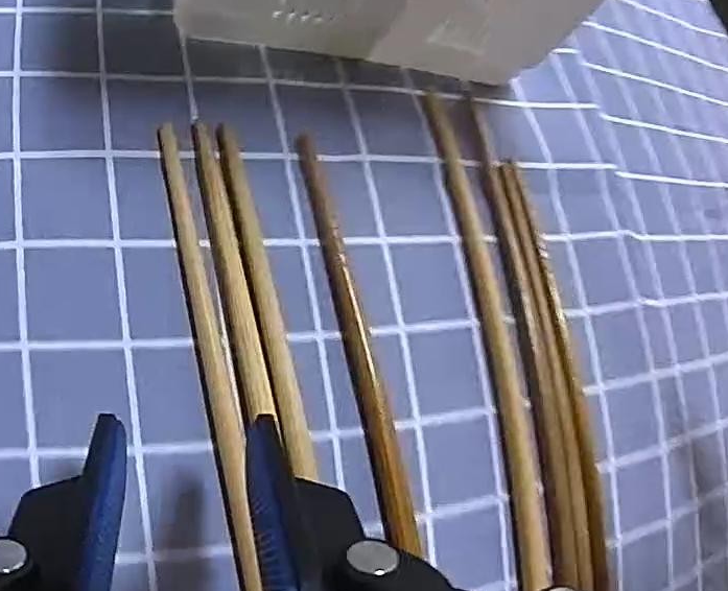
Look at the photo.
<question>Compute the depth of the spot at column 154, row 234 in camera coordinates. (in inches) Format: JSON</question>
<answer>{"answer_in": 6.6}</answer>
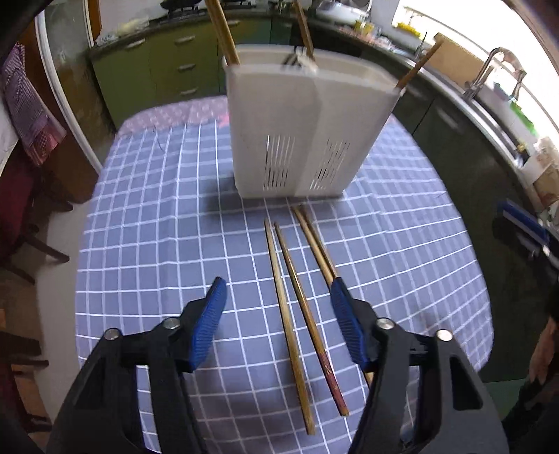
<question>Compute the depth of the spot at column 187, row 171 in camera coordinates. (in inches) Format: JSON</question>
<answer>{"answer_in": 10.4}</answer>
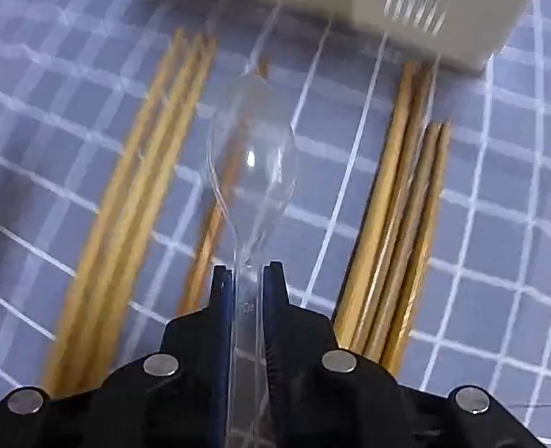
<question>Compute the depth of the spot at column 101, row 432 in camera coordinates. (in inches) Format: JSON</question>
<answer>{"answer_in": 2.5}</answer>
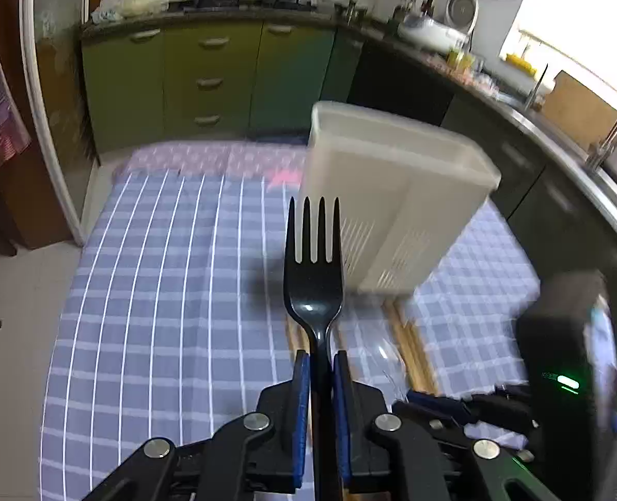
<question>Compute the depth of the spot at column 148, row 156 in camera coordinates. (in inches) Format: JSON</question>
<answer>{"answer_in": 16.3}</answer>
